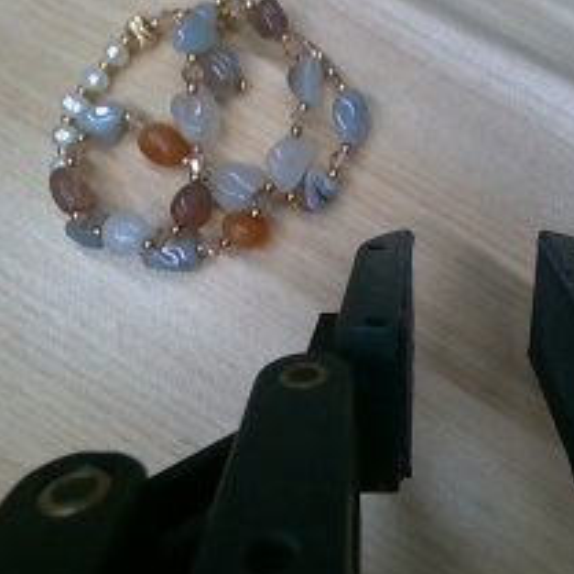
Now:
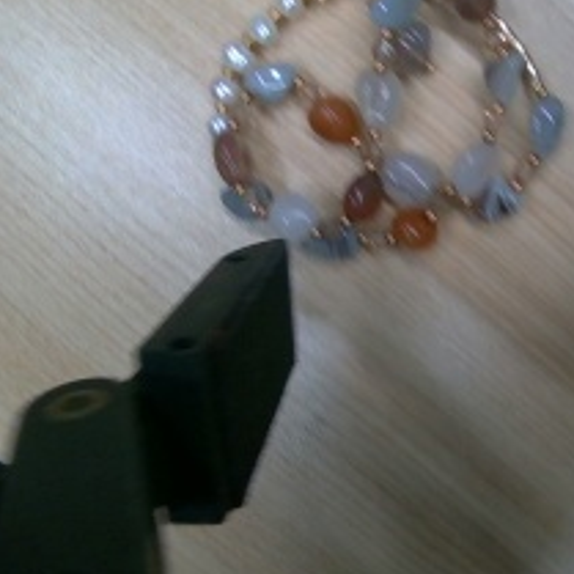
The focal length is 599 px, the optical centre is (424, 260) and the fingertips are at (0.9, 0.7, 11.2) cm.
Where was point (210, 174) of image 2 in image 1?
[55, 211]
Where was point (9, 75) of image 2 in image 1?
out of view
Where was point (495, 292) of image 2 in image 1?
[335, 281]
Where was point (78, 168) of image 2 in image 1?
out of view
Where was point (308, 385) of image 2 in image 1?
[170, 406]
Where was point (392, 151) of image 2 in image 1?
[219, 164]
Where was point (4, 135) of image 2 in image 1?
out of view
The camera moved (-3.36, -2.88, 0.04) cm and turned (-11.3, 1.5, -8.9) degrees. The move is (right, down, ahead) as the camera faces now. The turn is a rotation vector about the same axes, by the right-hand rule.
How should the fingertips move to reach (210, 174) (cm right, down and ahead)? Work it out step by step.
Same point in image 1: (55, 211)
Lens distortion: small
Corrected for the turn = (55, 211) rotated by (11.3, -1.5, 8.9) degrees = (37, 24)
Shift in x = 37 − 210 = -173 px
Pixels from centre = 37 − 424 = -387 px
Depth = (focal length × move right − pixels from centre × move ahead) ÷ shift = (599 × (-3.36) − (-387) × 0.04) ÷ (-173) = (-2012.64 − (-15.48)) ÷ (-173) = -1997.16 ÷ (-173) = 11.5 cm
Right of the camera = (x − centre x) × depth ÷ focal length = (210 − 424) × 11.5 ÷ 599 = -4.1 cm
Down from the camera = (y − centre y) × depth ÷ focal length = (174 − 260) × 11.5 ÷ 599 = -1.7 cm
Offset = (right, down, depth) − fingertips = (-4.1, -1.7, 11.5) − (0.9, 0.7, 11.2) = (-5.0, -2.4, 0.3) cm
Between the fingers? no
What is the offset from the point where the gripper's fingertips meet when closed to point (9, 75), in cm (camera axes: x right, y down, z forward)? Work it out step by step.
Same point in image 1: out of view, so can't triangulate
Depth ≈ 11.8 cm
Right of the camera = (x − centre x) × depth ÷ focal length = (9 − 424) × 11.8 ÷ 599 = -8.2 cm
Down from the camera = (y − centre y) × depth ÷ focal length = (75 − 260) × 11.8 ÷ 599 = -3.6 cm
Offset = (right, down, depth) − fingertips = (-8.2, -3.6, 11.8) − (0.9, 0.7, 11.2) = (-9.1, -4.3, 0.6) cm
Between the fingers? no
